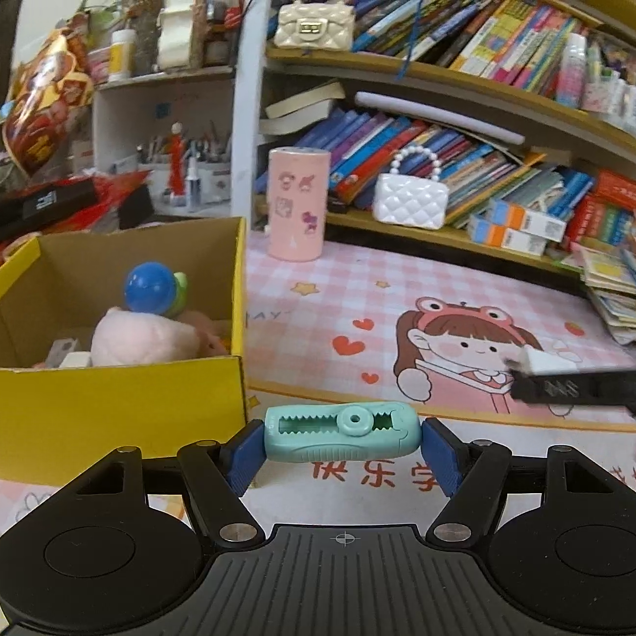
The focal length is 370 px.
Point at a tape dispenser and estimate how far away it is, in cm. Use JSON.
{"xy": [340, 433], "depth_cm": 13.4}
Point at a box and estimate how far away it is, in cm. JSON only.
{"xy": [100, 416], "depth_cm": 16.1}
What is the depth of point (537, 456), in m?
0.285
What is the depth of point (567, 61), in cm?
41.8
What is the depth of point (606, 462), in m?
0.279
